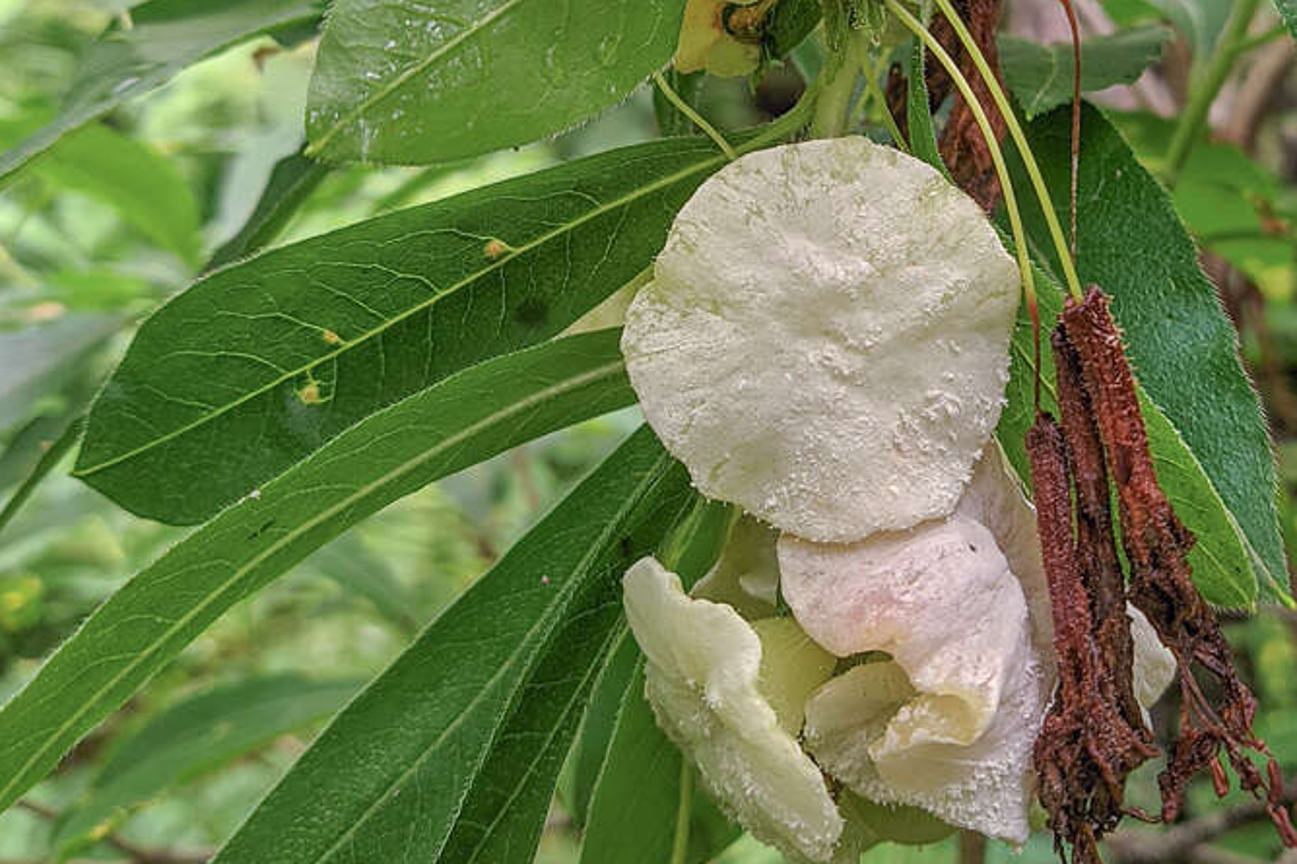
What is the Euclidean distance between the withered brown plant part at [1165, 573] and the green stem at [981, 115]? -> Straight line: 4.3 cm.
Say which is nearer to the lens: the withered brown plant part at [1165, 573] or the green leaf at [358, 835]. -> Going with the withered brown plant part.
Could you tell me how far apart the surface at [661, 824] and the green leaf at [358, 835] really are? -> About 4.0 cm.
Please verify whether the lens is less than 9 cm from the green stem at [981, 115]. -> No
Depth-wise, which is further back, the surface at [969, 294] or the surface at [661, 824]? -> The surface at [661, 824] is more distant.
